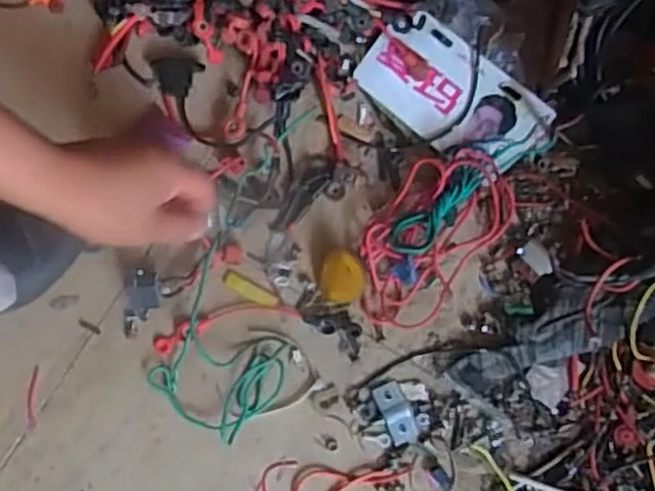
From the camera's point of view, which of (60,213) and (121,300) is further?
(121,300)

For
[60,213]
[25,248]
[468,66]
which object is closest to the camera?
[60,213]

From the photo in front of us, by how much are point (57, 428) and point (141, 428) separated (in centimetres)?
6.5

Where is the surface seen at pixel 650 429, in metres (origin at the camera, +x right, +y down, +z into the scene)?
(0.246, 0.140, 0.562)

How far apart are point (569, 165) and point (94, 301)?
40.4 cm

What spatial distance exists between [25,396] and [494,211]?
1.322 feet

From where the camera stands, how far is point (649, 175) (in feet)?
1.933

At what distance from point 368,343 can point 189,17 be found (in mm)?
300

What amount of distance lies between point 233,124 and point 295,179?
0.068m

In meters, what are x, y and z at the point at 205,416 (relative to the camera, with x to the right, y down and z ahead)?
(-0.095, 0.134, 0.559)

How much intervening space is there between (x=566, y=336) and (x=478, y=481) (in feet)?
0.425

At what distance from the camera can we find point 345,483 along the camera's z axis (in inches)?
21.85

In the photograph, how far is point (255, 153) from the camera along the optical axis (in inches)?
23.90

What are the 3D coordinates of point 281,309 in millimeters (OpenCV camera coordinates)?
(-38, 52, 581)

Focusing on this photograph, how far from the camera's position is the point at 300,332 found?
1.893 feet

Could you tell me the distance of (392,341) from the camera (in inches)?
22.87

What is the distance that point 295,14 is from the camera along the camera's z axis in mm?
565

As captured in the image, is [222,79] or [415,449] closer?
[415,449]

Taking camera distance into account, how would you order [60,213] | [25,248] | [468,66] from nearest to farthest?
[60,213] → [25,248] → [468,66]

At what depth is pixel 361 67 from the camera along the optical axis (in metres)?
0.613

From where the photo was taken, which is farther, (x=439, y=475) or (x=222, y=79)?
(x=222, y=79)

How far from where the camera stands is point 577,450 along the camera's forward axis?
0.558 metres

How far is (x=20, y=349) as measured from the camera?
22.31 inches
